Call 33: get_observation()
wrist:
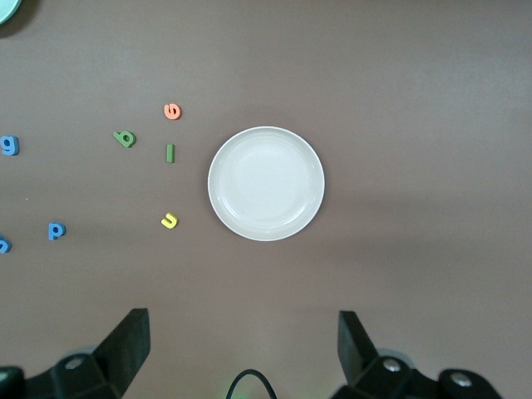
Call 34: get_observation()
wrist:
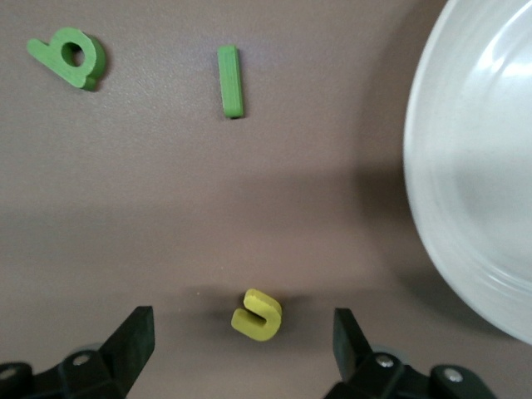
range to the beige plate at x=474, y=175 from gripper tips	130 millimetres
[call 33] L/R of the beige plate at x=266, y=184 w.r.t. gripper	right
